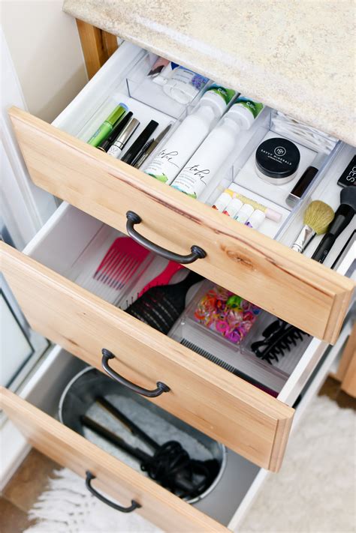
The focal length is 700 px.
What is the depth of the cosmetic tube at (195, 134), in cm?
91.5
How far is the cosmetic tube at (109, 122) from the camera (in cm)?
93.9
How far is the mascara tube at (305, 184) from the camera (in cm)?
91.0
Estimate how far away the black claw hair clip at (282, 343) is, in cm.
110.4
